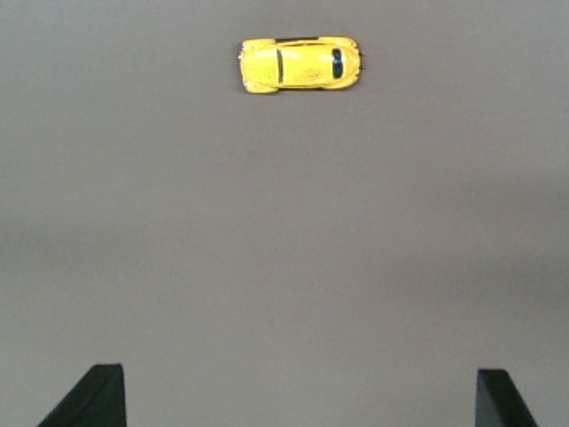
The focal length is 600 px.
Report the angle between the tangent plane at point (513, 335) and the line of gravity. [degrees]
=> About 90°.
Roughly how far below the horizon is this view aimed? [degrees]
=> About 73°.
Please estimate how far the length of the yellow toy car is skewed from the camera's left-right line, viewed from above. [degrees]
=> About 4°.
